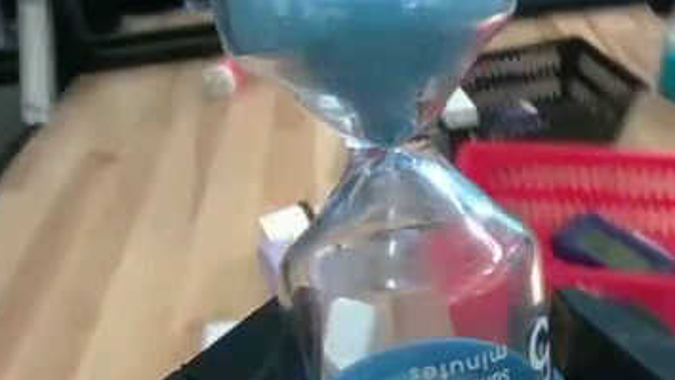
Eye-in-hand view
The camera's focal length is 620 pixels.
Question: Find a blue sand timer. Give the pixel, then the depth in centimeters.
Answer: x=395, y=165, 8.2 centimetres

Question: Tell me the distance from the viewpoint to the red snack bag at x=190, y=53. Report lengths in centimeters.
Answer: Not in the image

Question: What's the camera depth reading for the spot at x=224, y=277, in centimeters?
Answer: 40.7

